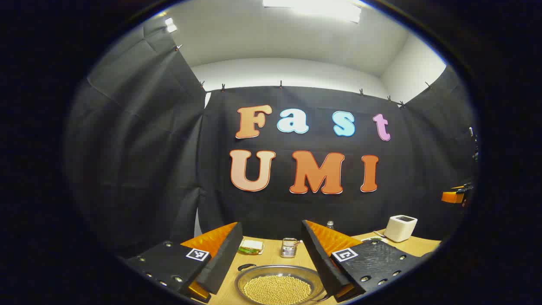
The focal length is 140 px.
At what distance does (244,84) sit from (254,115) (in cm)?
52.7

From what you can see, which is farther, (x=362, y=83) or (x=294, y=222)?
(x=362, y=83)

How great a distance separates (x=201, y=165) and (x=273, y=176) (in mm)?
516

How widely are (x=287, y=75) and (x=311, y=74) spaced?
0.25m

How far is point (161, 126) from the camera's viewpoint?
0.62 metres

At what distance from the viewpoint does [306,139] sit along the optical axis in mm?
919

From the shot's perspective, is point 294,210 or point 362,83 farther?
point 362,83

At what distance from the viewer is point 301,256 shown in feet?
1.63

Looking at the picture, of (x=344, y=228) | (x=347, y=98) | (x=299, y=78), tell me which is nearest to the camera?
(x=344, y=228)

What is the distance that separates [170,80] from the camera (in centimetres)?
63.3

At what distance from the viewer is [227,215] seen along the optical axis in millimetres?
887

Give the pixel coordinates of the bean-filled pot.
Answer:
(279, 285)

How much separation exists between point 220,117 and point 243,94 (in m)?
0.29

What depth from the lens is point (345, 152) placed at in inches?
33.66

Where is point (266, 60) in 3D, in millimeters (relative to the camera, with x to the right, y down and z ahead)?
(-50, -1248, 1302)

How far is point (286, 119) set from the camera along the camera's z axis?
95.0 cm

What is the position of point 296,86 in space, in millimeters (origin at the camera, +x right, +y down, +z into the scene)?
(213, -628, 1026)

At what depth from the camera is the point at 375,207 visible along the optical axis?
2.423 ft
